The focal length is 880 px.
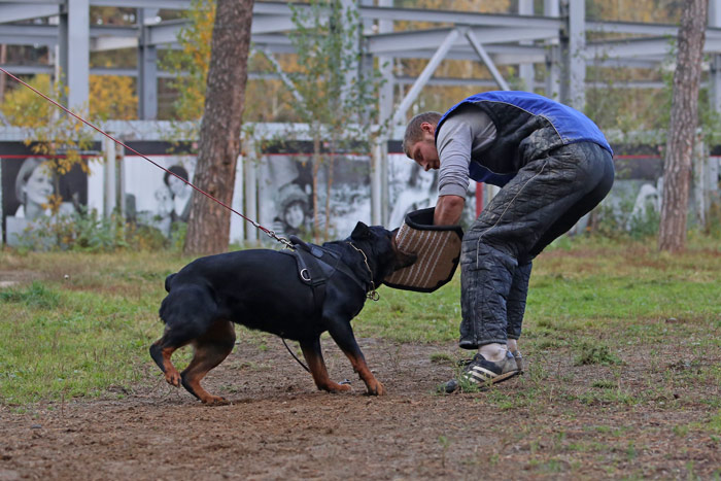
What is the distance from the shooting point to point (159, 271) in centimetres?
1229

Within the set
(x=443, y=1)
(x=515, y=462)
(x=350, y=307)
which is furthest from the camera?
(x=443, y=1)

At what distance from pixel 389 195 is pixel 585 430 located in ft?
54.0

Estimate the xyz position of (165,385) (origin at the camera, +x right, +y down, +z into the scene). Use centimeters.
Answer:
(-130, 97, 584)

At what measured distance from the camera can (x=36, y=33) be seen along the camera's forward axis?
2642cm

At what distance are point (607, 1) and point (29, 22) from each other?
22.7m

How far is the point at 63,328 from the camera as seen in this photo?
25.4ft

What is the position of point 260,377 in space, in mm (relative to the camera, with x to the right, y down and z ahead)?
(-700, 954, 6117)

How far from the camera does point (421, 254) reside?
5453 millimetres

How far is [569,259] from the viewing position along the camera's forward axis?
591 inches

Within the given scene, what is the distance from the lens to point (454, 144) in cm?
504

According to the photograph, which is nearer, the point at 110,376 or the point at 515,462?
the point at 515,462

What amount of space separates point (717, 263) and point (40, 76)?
27.2m

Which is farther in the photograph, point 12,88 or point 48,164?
point 12,88

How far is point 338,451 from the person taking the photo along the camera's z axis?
12.0 ft

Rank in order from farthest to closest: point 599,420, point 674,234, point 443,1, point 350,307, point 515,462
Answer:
point 443,1 > point 674,234 > point 350,307 > point 599,420 > point 515,462

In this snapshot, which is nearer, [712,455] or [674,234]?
[712,455]

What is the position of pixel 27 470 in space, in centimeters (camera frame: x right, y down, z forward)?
(-132, 91, 347)

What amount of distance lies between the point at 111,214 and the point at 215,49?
15.5ft

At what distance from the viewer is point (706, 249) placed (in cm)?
1669

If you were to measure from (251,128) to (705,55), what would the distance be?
16.3m

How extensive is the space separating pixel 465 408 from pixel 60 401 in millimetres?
2432

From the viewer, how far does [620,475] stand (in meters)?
3.20
